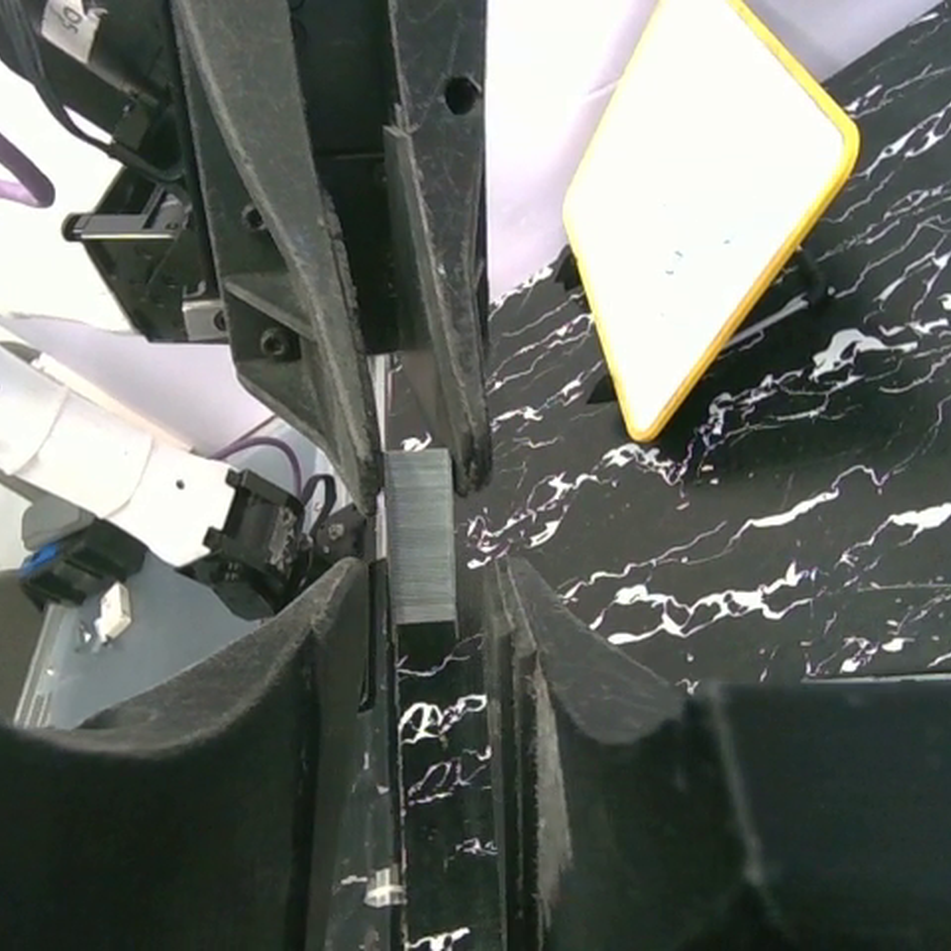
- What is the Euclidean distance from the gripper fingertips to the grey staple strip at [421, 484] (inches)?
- 0.7in
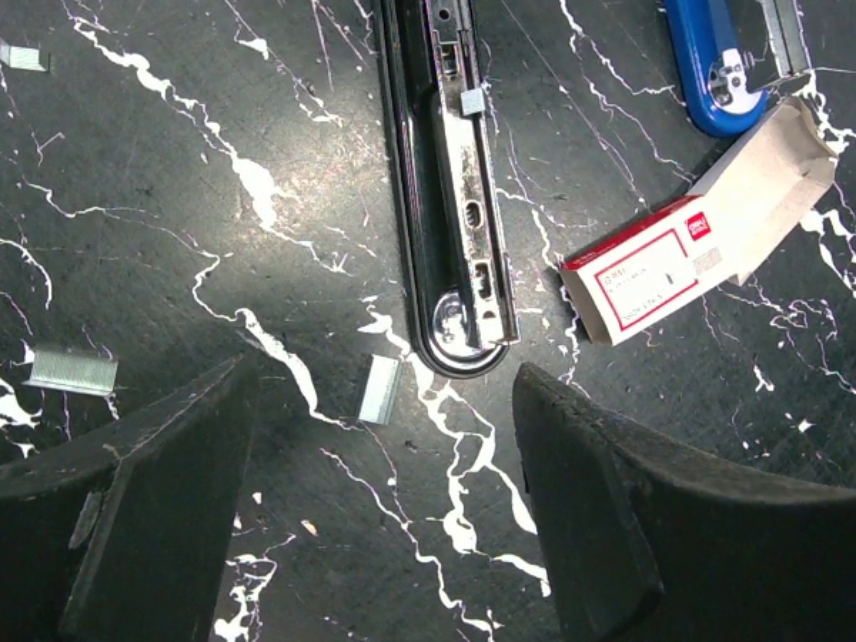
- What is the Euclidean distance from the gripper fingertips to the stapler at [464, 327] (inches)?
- 3.3in
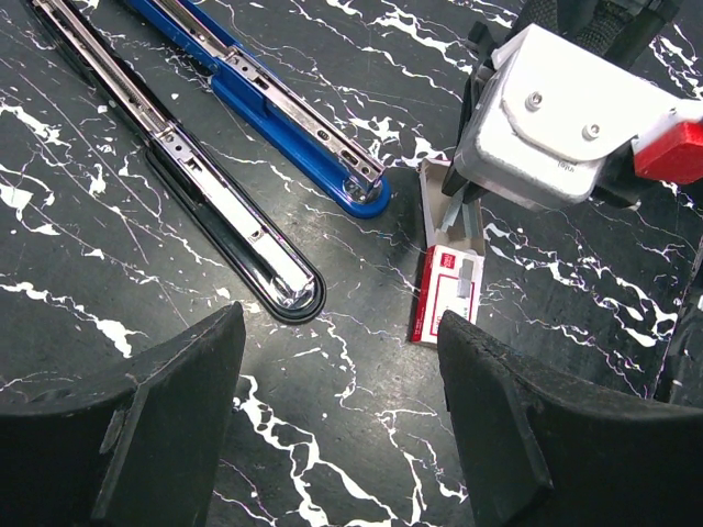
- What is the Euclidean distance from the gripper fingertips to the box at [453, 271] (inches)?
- 6.5in
